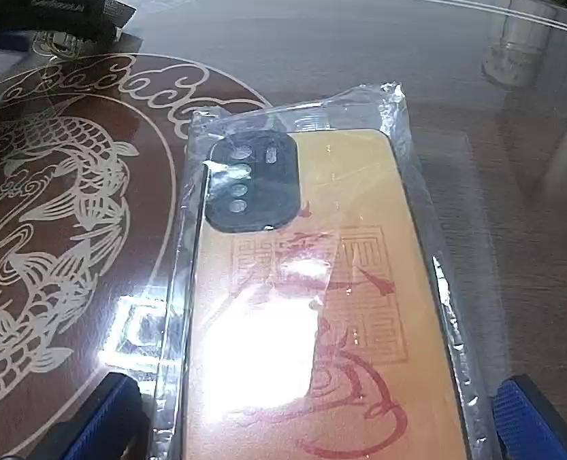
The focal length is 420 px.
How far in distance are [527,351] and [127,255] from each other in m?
0.14

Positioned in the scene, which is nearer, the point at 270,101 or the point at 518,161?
the point at 518,161

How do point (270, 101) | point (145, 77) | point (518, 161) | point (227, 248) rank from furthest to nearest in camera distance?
1. point (145, 77)
2. point (270, 101)
3. point (518, 161)
4. point (227, 248)

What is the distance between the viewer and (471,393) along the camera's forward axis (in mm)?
97

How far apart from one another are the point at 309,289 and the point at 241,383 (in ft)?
0.10

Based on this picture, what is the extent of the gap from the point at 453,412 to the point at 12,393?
0.449ft

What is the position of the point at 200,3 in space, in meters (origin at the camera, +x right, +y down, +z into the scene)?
(-0.073, -0.194, 0.315)

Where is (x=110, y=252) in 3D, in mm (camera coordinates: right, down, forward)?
(-65, 8, 148)

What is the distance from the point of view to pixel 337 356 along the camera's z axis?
101mm

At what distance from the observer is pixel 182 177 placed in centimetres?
17.1

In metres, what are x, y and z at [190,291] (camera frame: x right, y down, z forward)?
(-0.028, 0.018, 0.121)

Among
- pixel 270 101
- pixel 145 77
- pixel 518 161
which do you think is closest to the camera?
pixel 518 161

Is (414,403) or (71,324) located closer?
(414,403)

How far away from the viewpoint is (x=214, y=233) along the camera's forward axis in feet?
0.43

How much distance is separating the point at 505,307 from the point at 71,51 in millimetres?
321

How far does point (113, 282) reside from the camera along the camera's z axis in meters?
0.14

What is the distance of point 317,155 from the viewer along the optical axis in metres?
0.15

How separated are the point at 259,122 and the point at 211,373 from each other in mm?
104

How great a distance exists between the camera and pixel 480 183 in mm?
161

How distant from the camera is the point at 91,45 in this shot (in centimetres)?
28.1

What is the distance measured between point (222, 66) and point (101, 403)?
7.78 inches

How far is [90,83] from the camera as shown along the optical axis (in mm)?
238

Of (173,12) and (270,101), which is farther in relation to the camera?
(173,12)
